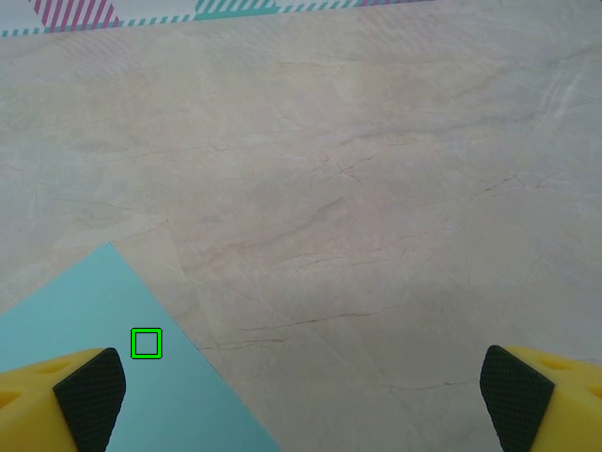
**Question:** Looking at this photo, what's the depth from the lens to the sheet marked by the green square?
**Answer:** That's 17.0 centimetres.

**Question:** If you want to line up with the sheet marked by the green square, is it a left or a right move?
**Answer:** Looks like left.

